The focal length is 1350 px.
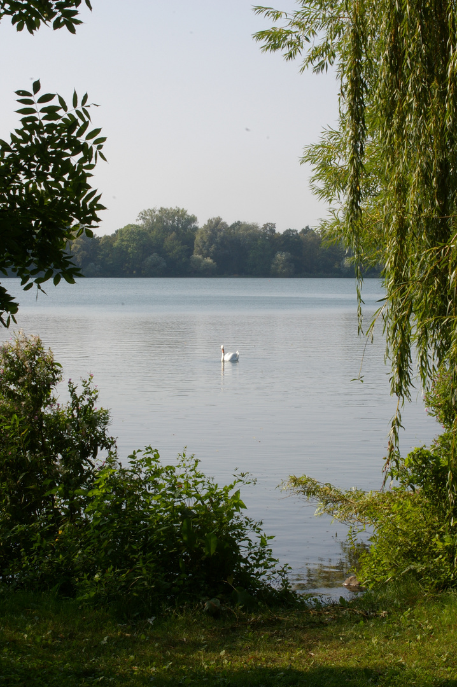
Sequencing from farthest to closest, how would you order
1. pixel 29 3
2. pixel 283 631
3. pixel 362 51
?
1. pixel 362 51
2. pixel 283 631
3. pixel 29 3

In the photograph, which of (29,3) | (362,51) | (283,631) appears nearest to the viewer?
(29,3)

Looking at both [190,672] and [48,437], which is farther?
[48,437]

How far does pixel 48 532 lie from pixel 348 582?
3.84 meters

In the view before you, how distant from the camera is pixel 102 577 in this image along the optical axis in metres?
10.8

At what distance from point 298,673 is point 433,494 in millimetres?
3671

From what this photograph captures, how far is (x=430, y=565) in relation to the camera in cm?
1155

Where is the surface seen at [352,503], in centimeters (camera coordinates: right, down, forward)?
(151, 194, 1634)

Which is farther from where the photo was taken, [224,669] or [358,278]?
[358,278]

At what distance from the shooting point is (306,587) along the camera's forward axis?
1460cm

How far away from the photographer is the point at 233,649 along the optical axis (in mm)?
9562

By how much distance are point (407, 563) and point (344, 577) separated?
3.47 metres

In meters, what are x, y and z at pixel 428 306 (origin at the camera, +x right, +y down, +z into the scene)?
(1.61, -0.30, 10.85)

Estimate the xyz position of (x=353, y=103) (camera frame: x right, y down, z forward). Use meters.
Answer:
(1.15, -2.21, 12.37)

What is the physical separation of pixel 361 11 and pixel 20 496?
18.0ft

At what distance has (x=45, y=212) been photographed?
8.09 meters

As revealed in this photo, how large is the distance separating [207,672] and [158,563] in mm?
2685

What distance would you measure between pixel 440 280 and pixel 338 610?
297 centimetres

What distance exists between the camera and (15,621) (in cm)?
1004

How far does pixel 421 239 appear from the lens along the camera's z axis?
37.3ft

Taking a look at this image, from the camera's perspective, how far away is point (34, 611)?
10406 mm

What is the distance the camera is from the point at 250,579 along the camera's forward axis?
1162cm

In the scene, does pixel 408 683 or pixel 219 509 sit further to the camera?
pixel 219 509
